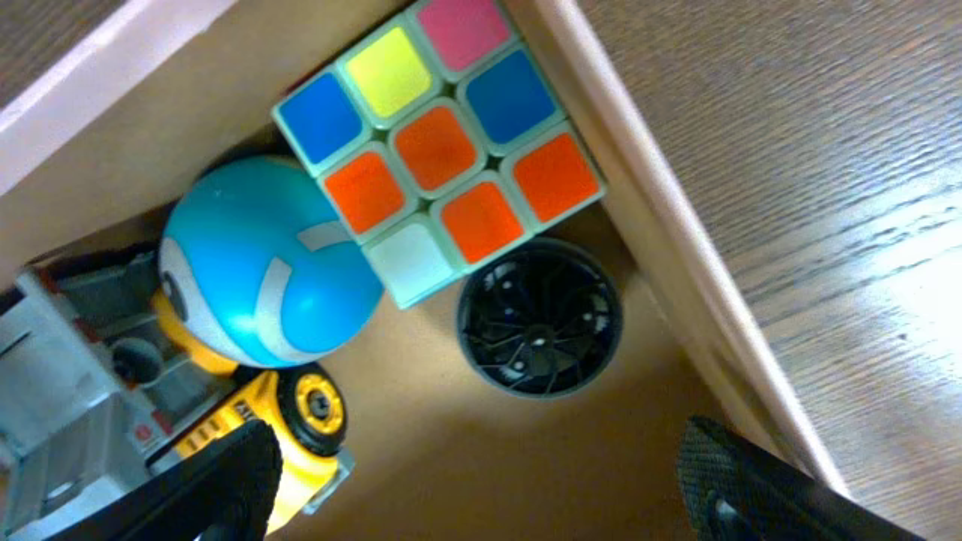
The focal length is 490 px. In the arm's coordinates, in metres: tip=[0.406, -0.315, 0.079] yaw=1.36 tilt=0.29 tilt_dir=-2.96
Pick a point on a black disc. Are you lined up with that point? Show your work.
Black disc: pixel (538, 308)
Going straight down, the gripper lands at: (502, 346)
Error right in the picture ≈ 0.011 m
Error up in the picture ≈ 0.012 m
Picture right, in the arm's axes = (cos(yaw), sin(yaw)) = (cos(1.36), sin(1.36)) = (0.209, 0.978)
Picture up, in the arm's axes = (-sin(yaw), cos(yaw)) = (-0.978, 0.209)
Move = error right × picture right + error up × picture up = 0.011 × (0.209, 0.978) + 0.012 × (-0.978, 0.209) = (-0.009, 0.013) m
Goal = tip + move = (0.406, -0.315) + (-0.009, 0.013) = (0.397, -0.302) m
Length of the move = √((-0.009)² + 0.013²) = 0.016 m
Lined up (within 0.02 m)? 0.016 < 0.02, so yes
